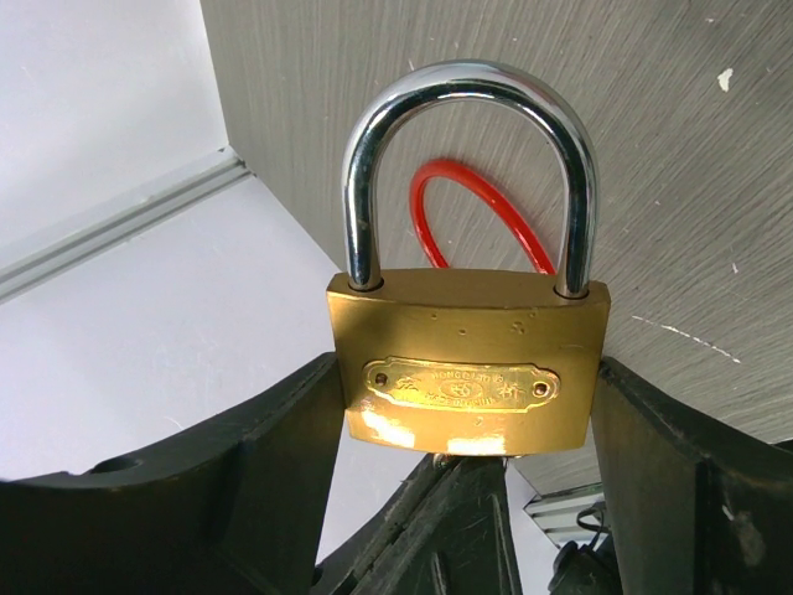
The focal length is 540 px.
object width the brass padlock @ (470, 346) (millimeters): 55
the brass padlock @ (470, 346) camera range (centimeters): 13
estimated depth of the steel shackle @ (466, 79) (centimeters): 10
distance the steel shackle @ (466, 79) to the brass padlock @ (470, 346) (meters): 0.06
